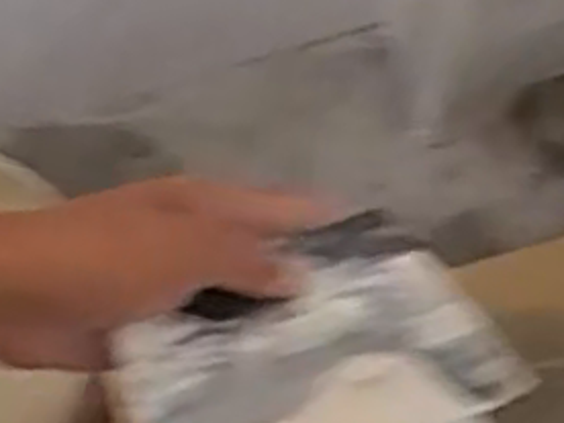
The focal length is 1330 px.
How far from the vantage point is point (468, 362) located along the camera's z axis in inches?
19.98

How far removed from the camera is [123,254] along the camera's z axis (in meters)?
0.468

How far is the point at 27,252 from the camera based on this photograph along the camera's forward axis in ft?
1.531

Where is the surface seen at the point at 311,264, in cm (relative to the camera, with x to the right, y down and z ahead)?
(1.2, 2.1, 51.9)

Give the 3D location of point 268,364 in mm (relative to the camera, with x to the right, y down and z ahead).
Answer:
(-5, 57, 493)

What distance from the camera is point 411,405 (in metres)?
0.487

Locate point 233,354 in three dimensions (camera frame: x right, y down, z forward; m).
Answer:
(-0.017, 0.053, 0.493)

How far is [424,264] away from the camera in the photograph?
0.528 metres

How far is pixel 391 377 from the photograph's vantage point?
0.490m

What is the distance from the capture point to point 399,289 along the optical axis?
0.520 metres

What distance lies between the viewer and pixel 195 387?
482 millimetres

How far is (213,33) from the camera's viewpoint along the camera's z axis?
1.207 metres
